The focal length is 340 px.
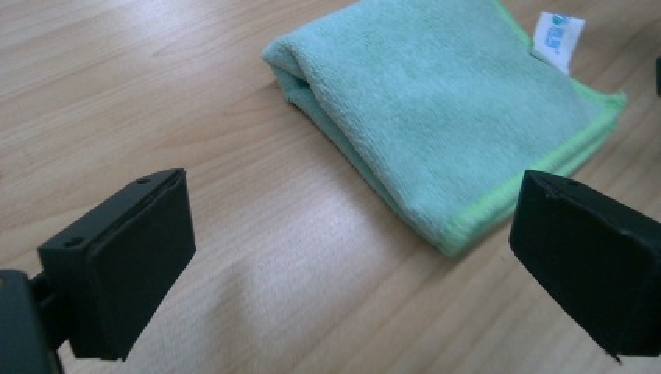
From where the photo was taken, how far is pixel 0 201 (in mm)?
134

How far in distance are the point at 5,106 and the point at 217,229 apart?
0.120 meters

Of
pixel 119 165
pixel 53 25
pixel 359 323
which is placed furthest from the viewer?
pixel 53 25

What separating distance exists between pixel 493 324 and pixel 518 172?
60 millimetres

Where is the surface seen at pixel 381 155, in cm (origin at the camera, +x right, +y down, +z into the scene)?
(2.0, -1.3, 13.3)

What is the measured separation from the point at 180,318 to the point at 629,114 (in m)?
0.234

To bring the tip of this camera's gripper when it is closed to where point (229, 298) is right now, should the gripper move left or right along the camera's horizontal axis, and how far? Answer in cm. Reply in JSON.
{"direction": "left", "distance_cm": 4.6}

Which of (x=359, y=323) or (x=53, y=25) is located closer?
(x=359, y=323)

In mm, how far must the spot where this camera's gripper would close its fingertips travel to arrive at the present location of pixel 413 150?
36

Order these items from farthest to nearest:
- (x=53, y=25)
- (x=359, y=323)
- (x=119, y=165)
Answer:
(x=53, y=25), (x=119, y=165), (x=359, y=323)

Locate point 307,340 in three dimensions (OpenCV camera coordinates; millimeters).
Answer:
(-8, 53, 118)

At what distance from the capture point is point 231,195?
14.2 cm

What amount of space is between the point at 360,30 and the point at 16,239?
6.41 inches

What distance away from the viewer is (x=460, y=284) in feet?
0.426

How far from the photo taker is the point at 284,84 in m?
0.162

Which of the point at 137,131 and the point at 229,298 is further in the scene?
the point at 137,131

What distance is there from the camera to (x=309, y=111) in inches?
6.19

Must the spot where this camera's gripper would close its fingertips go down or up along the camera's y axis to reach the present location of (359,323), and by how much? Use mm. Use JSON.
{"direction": "down", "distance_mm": 47}

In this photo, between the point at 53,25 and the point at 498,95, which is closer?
the point at 498,95

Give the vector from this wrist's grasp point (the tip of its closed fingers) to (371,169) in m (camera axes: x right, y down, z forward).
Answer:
(0.007, -0.009, 0.024)

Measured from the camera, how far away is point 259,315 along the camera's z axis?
0.396ft

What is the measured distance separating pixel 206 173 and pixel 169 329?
6.2 centimetres

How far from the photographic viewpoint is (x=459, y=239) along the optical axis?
0.122m

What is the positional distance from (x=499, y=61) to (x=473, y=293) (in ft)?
0.357

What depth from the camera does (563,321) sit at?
0.126 meters

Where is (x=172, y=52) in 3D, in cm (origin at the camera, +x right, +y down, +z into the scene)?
(-8.4, -7.1, 17.7)

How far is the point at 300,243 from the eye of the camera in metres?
0.134
